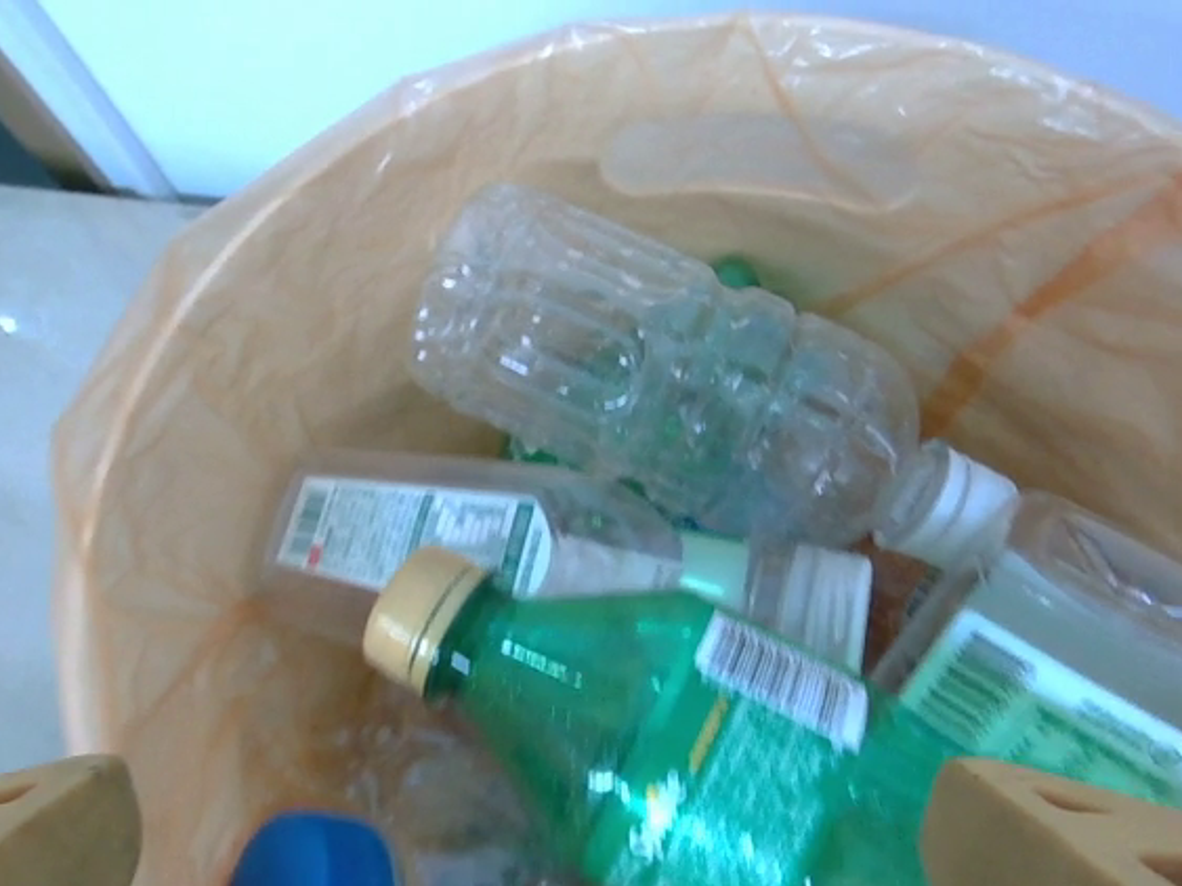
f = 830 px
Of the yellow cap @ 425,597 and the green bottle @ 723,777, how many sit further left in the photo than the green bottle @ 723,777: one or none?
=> one
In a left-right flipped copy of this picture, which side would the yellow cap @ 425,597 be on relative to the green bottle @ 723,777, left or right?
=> right
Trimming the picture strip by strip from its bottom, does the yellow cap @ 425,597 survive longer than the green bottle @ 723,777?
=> yes
